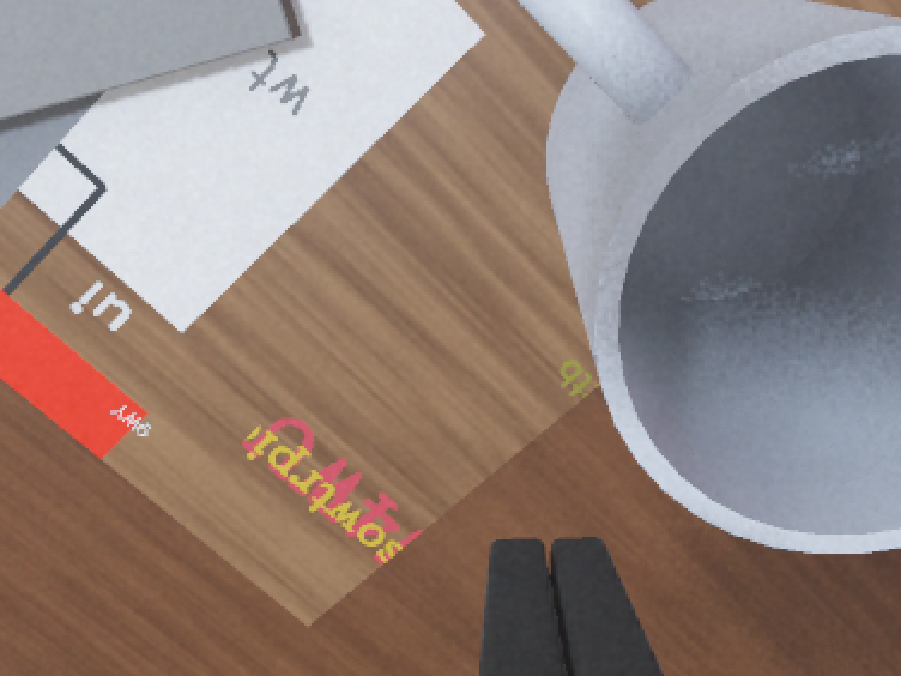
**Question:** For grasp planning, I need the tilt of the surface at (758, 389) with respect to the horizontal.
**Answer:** ~90°

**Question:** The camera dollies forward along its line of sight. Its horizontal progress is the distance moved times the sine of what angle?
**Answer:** ~22°

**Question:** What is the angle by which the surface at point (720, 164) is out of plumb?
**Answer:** ~90°

